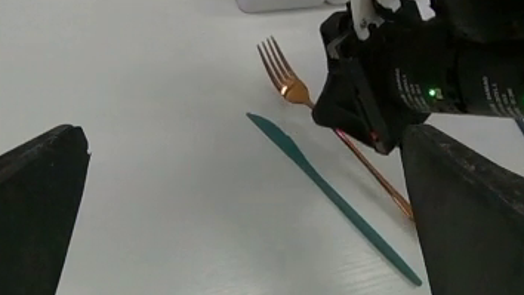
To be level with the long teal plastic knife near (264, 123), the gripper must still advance 18.6 centimetres.
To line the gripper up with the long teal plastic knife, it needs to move 0.5 centimetres to the right.
